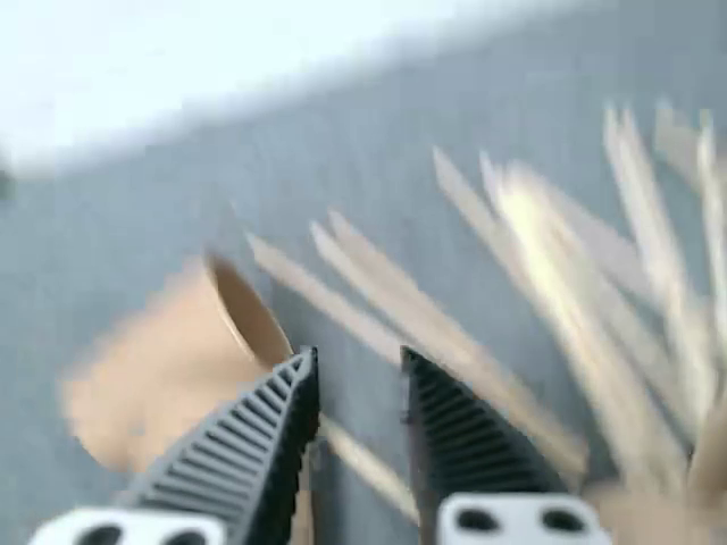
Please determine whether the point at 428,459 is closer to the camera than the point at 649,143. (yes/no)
yes

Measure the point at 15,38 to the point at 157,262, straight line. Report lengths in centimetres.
21.0 centimeters

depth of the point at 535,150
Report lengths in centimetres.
36.3 centimeters

